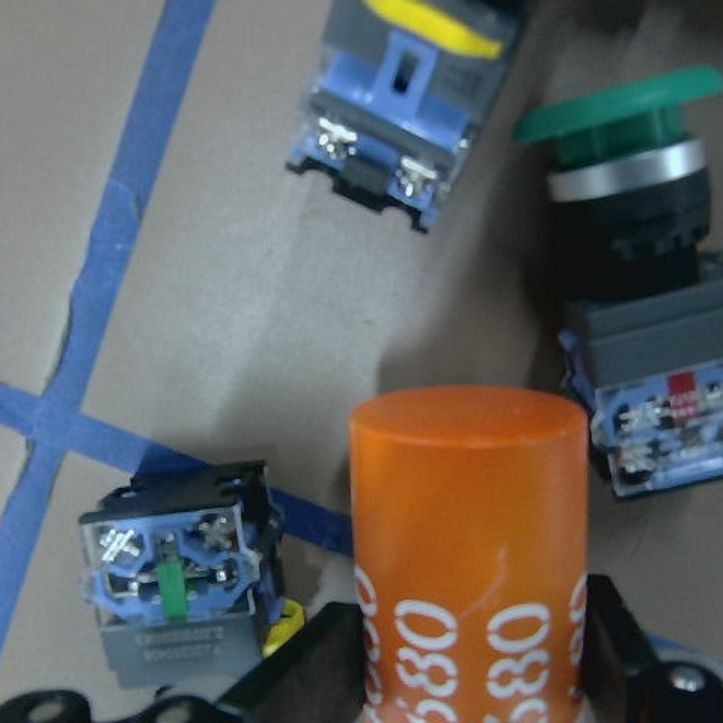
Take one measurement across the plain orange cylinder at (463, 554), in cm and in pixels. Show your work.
Actual size ≈ 4.1 cm
Edges: (356, 554), (585, 554)
Apparent size = 585 − 356 = 229 px
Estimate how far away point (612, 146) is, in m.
0.125
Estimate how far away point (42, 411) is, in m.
0.167
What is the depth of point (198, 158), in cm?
15.5
